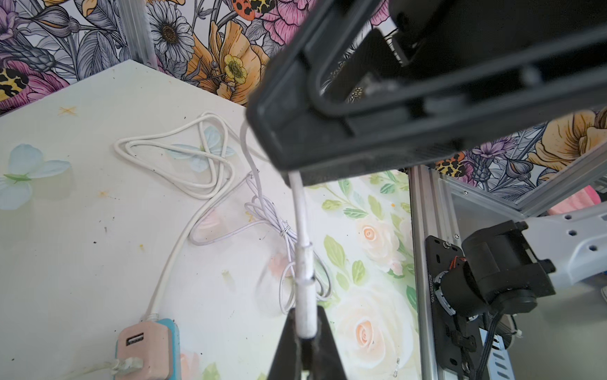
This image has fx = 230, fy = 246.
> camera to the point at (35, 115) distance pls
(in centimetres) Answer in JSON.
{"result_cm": 39.4}
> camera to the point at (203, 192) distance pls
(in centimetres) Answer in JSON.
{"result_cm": 38.5}
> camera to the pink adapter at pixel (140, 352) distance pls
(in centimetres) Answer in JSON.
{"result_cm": 18.8}
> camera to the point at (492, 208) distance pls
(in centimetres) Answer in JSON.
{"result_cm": 54.9}
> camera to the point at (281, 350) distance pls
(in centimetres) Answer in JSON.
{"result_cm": 7.4}
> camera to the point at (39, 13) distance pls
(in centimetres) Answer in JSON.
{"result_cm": 39.8}
